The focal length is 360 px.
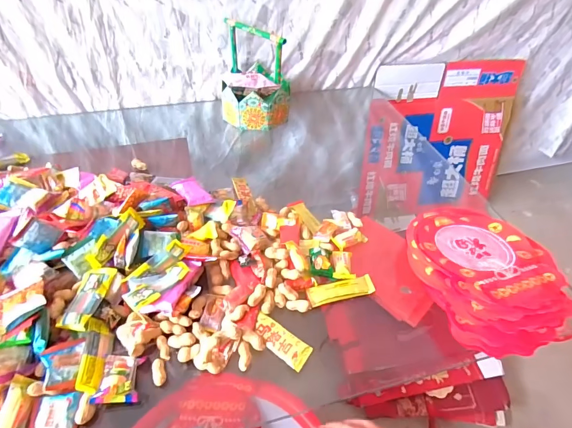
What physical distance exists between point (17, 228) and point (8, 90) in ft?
1.49

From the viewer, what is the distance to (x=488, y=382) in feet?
2.78

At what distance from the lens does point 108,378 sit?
0.42m

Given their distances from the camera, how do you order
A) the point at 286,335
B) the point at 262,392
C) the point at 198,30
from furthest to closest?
the point at 198,30 > the point at 262,392 > the point at 286,335

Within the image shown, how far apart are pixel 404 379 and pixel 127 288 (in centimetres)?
66.6

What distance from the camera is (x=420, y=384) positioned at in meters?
0.85

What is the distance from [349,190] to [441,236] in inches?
29.02

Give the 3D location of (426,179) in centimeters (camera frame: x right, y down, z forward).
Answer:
(50.6, -12.5, 128.3)

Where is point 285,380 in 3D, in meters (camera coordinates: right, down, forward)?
(-0.001, 0.436, 0.929)

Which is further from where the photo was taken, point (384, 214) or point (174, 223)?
point (384, 214)

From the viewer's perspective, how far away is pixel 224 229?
0.57 metres

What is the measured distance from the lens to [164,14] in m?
0.78

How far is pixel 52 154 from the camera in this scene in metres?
0.92

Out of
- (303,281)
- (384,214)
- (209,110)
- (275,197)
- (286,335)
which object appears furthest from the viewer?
(384,214)

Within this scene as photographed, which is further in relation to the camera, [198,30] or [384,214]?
[384,214]

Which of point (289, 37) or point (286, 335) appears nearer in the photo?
point (286, 335)

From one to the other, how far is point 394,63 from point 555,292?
770mm

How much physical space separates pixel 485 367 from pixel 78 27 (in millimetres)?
1193

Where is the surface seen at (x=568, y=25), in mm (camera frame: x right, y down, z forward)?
(878, -586, 1103)

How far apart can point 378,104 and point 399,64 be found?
4.76 inches

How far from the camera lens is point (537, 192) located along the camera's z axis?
1.47m

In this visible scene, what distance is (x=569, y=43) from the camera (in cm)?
114.8

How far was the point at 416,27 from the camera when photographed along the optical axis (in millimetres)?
963
